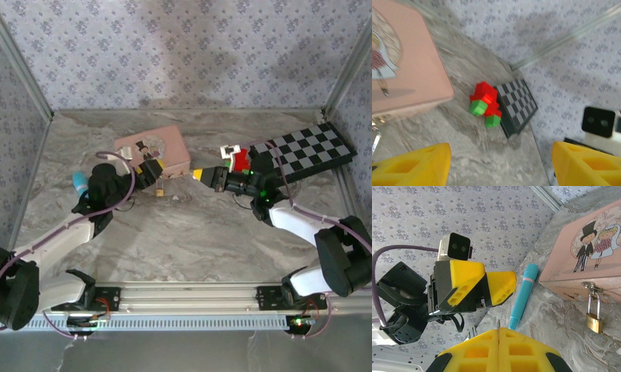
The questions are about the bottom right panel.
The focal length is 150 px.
Is the gripper to the left of the teal pen seen at [523, 294] in the image?
=> Yes.
What is the projected distance from the fingertips to the pink illustrated box seen at [590, 259] along the approach direction? Reply in plain English.
=> Approx. 0.179 m.
Under 0.12 m from my fingertips to the tiny brass padlock seen at [594, 322]?
=> No.
Is the pink illustrated box seen at [590, 259] found on the right side of the jaws from the camera's view?
=> Yes.
How far forward is the teal pen seen at [523, 294], measured from the fingertips along where the gripper points? Reply in plain English.
=> 0.357 m more.
